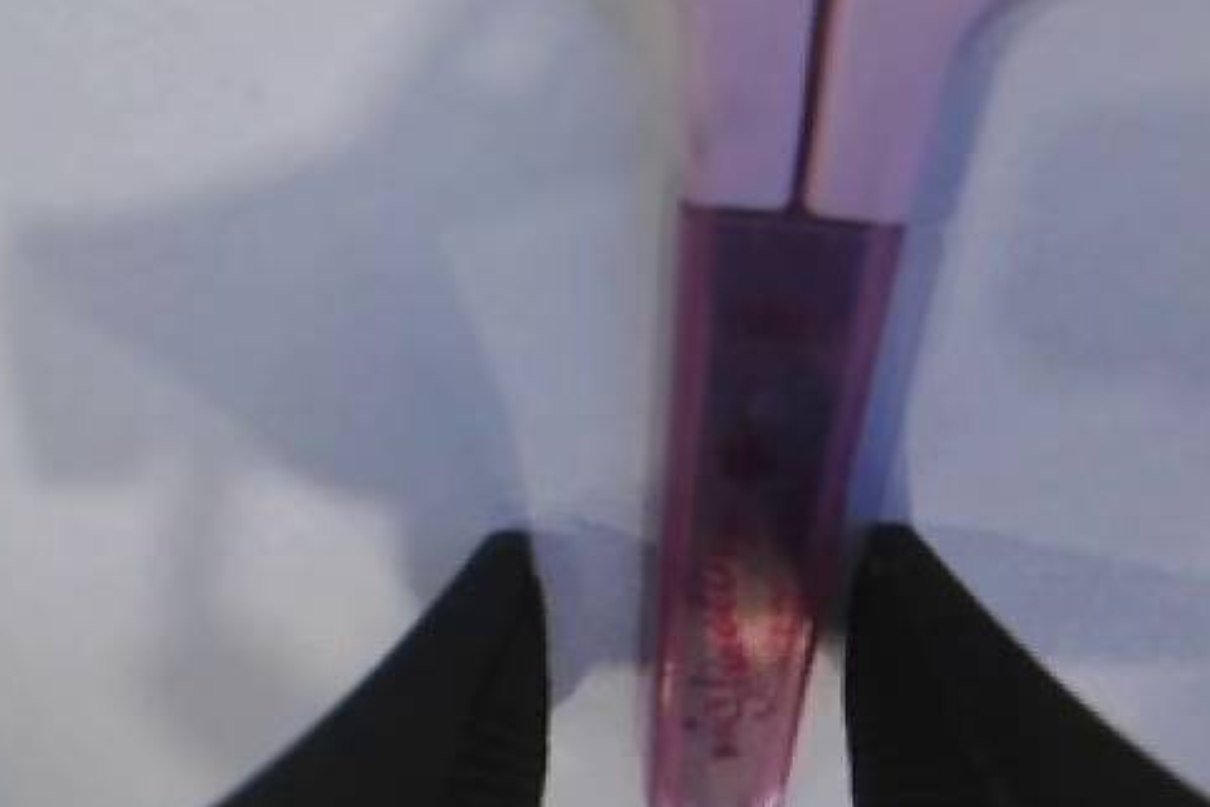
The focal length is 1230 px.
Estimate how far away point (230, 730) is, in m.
0.128
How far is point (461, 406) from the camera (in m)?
0.115
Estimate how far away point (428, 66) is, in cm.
10.4
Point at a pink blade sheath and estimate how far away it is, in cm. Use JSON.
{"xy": [783, 290], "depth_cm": 10.2}
